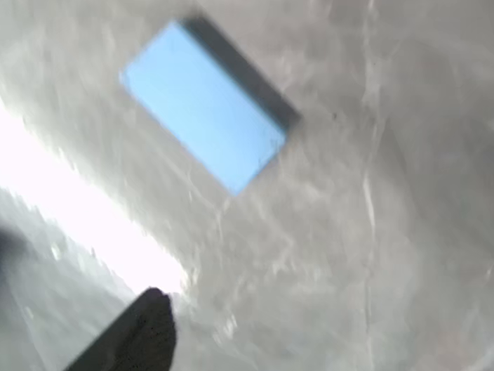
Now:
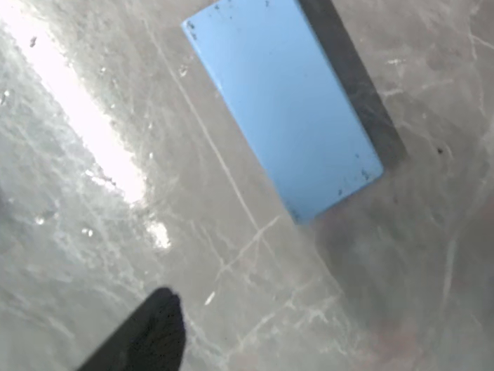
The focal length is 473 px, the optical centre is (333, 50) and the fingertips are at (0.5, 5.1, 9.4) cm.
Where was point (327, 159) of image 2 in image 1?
[243, 142]
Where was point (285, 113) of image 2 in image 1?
[205, 119]
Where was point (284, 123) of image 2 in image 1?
[210, 128]
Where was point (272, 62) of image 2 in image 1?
[188, 87]
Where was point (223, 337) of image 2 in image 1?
[213, 304]
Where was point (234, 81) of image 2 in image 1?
[166, 108]
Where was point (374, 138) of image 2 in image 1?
[281, 121]
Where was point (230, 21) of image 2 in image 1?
[150, 68]
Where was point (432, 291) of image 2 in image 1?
[362, 224]
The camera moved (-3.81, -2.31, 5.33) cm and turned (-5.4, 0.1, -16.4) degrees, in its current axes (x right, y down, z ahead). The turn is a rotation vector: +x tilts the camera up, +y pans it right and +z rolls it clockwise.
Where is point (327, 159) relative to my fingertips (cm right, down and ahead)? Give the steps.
Match in image 1: (243, 142)
Lens distortion: small
With the camera's turn undone = (243, 142) rotated by (5.4, -0.1, 16.4) degrees = (227, 68)
Disparity in x = 227 − 327 = -100 px
Pixels from centre = 227 − 333 = -106 px
Depth = (focal length × move right − pixels from centre × move ahead) / disparity = (473 × (-3.81) − (-106) × 5.33) / (-100) = (-1802.13 − (-564.98)) / (-100) = -1237.15 / (-100) = 12.4 cm
Right of the camera ≈ -0.2 cm
Down from the camera ≈ 2.7 cm
Offset = (right, down, depth) − fingertips = (-0.2, 2.7, 12.4) − (0.5, 5.1, 9.4) = (-0.7, -2.4, 3.0) cm
Between the fingers? no
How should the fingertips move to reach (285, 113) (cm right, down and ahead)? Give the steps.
Match in image 1: (205, 119)
Lens distortion: small
With the camera's turn undone = (205, 119) rotated by (5.4, -0.1, 16.4) degrees = (197, 36)
Disparity in x = 197 − 285 = -88 px
Pixels from centre = 197 − 333 = -136 px
Depth = (focal length × move right − pixels from centre × move ahead) / disparity = (473 × (-3.81) − (-136) × 5.33) / (-88) = (-1802.13 − (-724.88)) / (-88) = -1077.25 / (-88) = 12.2 cm
Right of the camera = (x − centre x) × depth / focal length = (285 − 333) × 12.2 / 473 = -1.2 cm
Down from the camera = (y − centre y) × depth / focal length = (113 − 50) × 12.2 / 473 = 1.6 cm
Offset = (right, down, depth) − fingertips = (-1.2, 1.6, 12.2) − (0.5, 5.1, 9.4) = (-1.7, -3.5, 2.8) cm
Between the fingers? no
